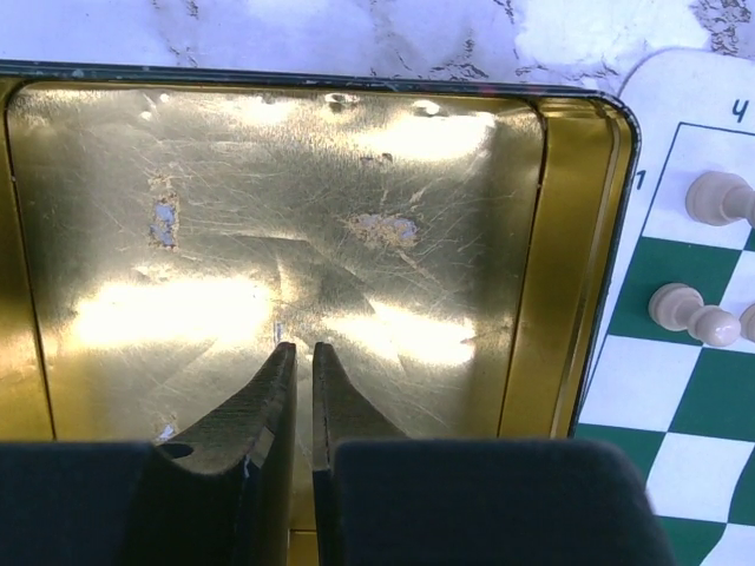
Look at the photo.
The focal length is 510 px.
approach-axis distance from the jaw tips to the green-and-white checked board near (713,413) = 0.6 cm
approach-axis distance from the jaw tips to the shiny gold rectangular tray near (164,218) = 4.3 cm
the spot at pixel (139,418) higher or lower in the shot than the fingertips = lower
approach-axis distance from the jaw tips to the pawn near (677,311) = 2.2 cm
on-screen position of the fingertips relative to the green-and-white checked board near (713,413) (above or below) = above
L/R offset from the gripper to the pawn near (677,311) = right: 12.5 cm
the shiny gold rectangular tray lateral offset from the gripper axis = left: 4.6 cm
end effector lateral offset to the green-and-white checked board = right: 15.5 cm
